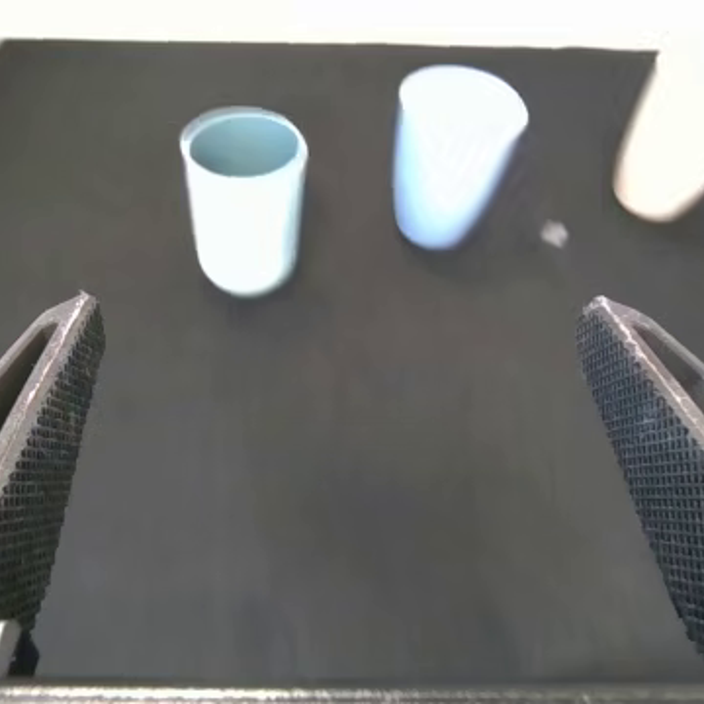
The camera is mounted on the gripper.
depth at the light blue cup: 16.7 in.
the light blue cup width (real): 2.8 in.
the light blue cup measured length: 4.6 in.
